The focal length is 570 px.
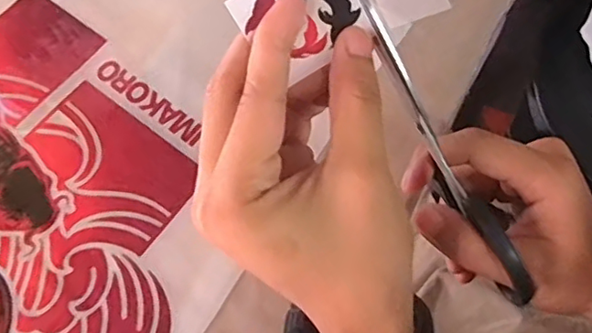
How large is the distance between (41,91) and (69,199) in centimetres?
7.9

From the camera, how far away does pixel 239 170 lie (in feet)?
0.681

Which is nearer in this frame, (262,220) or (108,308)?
(262,220)

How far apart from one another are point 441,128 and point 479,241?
11.2 cm

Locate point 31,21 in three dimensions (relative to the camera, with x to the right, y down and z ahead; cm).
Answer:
(-17.5, -10.0, 41.2)

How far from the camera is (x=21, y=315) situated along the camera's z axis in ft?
1.150

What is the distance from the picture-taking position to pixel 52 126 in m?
0.383

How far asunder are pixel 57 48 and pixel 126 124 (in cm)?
7.7

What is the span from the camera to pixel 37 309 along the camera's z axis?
35.1 cm

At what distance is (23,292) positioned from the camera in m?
0.354

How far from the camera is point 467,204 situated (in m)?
0.250

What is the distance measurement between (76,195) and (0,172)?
0.051m

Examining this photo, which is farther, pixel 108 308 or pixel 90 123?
pixel 90 123

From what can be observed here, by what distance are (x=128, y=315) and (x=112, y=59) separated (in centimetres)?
16.3

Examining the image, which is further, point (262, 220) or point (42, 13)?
point (42, 13)

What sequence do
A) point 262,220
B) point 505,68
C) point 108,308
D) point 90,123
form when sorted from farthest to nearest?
point 505,68, point 90,123, point 108,308, point 262,220

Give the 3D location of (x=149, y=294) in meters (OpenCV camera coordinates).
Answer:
(-0.078, 0.069, 0.341)

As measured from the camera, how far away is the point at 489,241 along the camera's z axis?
247 mm

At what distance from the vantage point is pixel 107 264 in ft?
1.156

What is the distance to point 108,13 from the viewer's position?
15.81 inches

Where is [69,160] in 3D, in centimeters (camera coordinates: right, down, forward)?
(-13.4, -0.6, 37.4)

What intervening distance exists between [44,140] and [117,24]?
0.088m

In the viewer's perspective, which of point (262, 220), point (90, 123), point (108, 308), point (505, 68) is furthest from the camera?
point (505, 68)
